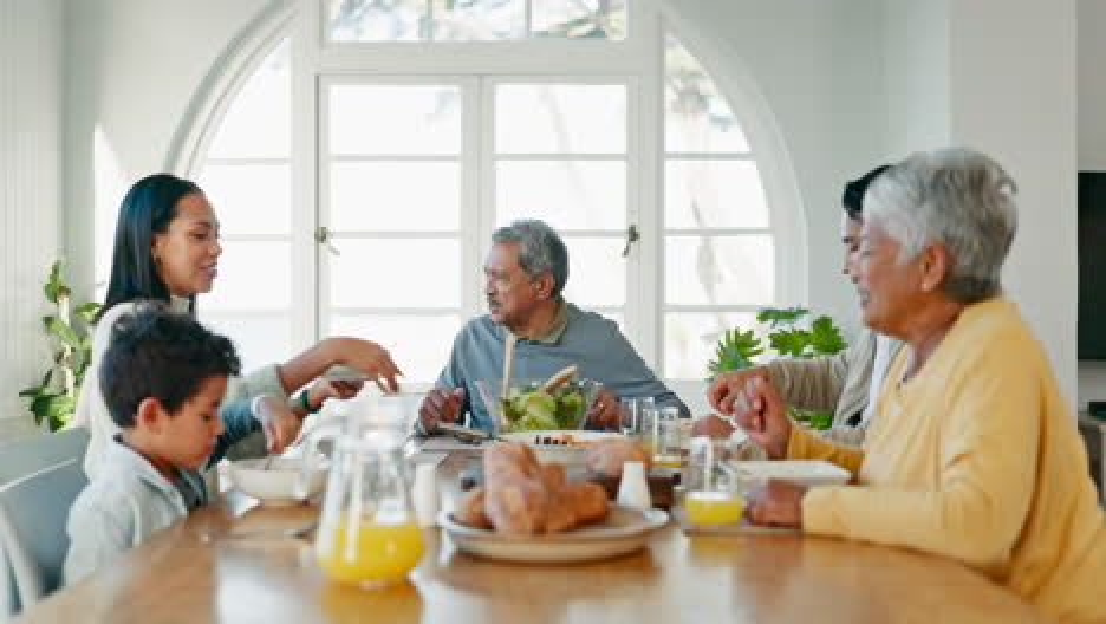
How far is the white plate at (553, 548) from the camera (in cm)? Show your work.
Edge pixels: (441, 529), (669, 523)
Actual span parallel to the image plane ≈ 28.2 cm
Span in the image = √((669 − 441)² + (529 − 523)²) = 228 px
Focal length ≈ 1290 px
Distance = focal length × actual span / span in the image = 1290 × 28.2 / 228 = 159.6 cm
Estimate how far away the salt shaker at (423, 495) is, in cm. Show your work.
Edge pixels: (422, 462), (427, 528)
Actual span parallel to the image plane ≈ 9.5 cm
Span in the image = √((427 − 422)² + (528 − 462)²) = 66 px
Distance = focal length × actual span / span in the image = 1290 × 9.5 / 66 = 185.7 cm
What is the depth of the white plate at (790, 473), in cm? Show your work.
Edge pixels: (736, 473), (850, 472)
Actual span parallel to the image plane ≈ 18.0 cm
Span in the image = √((850 − 736)² + (473 − 472)²) = 114 px
Distance = focal length × actual span / span in the image = 1290 × 18.0 / 114 = 203.7 cm
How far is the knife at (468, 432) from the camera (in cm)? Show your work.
Edge pixels: (438, 424), (499, 439)
Actual span parallel to the image plane ≈ 14.1 cm
Span in the image = √((499 − 438)² + (439 − 424)²) = 63 px
Distance = focal length × actual span / span in the image = 1290 × 14.1 / 63 = 288.7 cm
